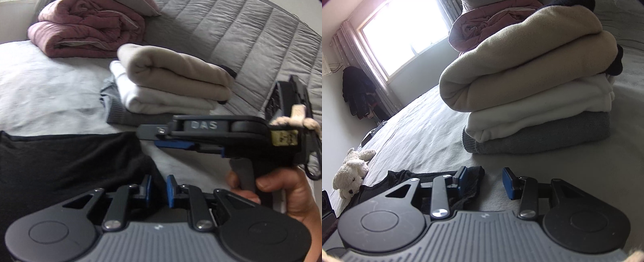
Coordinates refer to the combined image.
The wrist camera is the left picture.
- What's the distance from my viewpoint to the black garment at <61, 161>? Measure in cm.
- Close to 13.3 cm.
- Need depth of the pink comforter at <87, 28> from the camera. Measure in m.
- Maybe 0.496 m.
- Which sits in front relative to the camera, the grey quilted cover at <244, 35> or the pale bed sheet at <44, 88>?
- The pale bed sheet is closer to the camera.
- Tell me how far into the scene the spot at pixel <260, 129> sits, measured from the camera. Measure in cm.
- I'd say 10.7 cm.
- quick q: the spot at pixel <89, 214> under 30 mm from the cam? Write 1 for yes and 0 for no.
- 0
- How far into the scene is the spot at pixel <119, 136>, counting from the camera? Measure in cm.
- 19.8 cm.
